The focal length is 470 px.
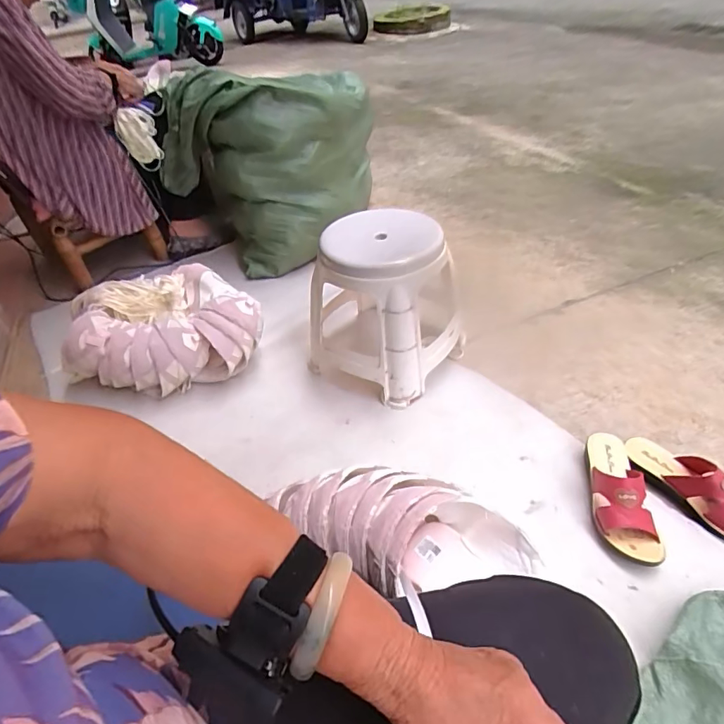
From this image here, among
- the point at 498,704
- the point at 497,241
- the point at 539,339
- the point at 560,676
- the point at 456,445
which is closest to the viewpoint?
the point at 498,704

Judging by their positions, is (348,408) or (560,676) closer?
(560,676)

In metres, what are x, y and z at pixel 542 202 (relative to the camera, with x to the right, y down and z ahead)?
(0.649, -0.573, 1.690)

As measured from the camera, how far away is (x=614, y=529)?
722mm

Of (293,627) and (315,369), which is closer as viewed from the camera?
(293,627)

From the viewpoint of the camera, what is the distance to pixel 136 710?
0.245 meters

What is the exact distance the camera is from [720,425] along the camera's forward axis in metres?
0.880

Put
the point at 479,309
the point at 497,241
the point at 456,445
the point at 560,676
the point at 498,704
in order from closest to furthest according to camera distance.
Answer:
1. the point at 498,704
2. the point at 560,676
3. the point at 456,445
4. the point at 479,309
5. the point at 497,241

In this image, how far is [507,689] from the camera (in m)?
0.248

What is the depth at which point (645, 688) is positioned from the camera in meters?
0.588

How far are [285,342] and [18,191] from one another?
832mm

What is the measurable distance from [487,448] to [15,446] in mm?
797

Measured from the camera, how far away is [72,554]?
25.6 centimetres

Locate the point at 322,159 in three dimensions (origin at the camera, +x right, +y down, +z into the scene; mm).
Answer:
(-104, -538, 1252)

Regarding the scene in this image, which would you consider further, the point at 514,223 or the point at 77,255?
the point at 514,223

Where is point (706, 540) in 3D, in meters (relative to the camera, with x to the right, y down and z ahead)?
(0.532, 0.275, 0.726)

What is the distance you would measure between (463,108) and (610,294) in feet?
5.487

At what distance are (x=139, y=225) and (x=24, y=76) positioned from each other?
421 mm

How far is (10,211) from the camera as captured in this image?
1.610m

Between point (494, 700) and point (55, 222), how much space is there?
4.824 feet

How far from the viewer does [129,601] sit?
1.319 feet

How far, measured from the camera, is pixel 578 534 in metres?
0.752

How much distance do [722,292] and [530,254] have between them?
1.572 ft
